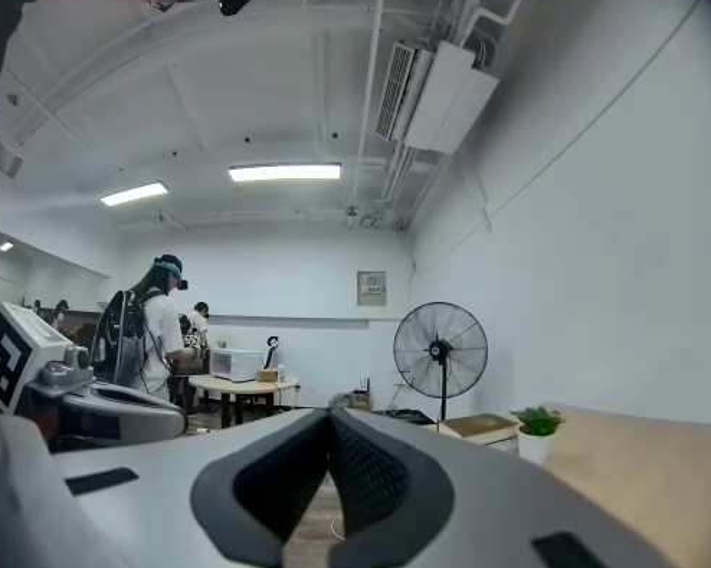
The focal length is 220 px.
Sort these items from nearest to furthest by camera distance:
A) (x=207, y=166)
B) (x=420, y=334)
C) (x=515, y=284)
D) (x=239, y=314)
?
(x=515, y=284) < (x=420, y=334) < (x=207, y=166) < (x=239, y=314)

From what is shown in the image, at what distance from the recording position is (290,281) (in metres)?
3.23

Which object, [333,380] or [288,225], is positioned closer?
[333,380]

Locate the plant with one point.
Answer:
(539, 427)

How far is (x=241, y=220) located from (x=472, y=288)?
3480 mm

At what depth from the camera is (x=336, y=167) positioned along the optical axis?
2.07 metres

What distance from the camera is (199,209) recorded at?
3.07m

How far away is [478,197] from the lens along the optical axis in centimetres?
185.8

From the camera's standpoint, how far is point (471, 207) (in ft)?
6.55

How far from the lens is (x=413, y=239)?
345.3cm

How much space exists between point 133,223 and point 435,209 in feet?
16.76

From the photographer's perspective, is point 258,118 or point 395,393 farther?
point 395,393

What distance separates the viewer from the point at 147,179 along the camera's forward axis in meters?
2.24

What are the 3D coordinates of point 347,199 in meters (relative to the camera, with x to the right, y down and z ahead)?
(-0.103, -1.292, 3.214)

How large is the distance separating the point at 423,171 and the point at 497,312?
190.2 centimetres

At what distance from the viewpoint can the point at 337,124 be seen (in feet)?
7.07

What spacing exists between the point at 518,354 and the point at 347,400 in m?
2.13

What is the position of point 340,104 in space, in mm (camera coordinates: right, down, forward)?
(-107, -1876, 1932)
